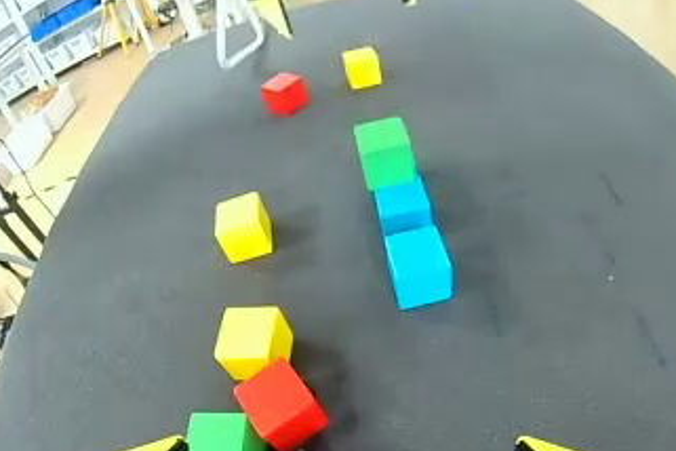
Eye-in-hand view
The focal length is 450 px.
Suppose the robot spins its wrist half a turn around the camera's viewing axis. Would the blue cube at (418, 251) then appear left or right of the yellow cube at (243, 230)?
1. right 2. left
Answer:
2
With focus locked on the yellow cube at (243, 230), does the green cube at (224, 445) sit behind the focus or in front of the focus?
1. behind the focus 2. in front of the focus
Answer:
2
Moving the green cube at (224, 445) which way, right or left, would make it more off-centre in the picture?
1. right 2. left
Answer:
2
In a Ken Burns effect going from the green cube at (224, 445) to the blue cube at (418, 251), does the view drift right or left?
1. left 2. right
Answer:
2
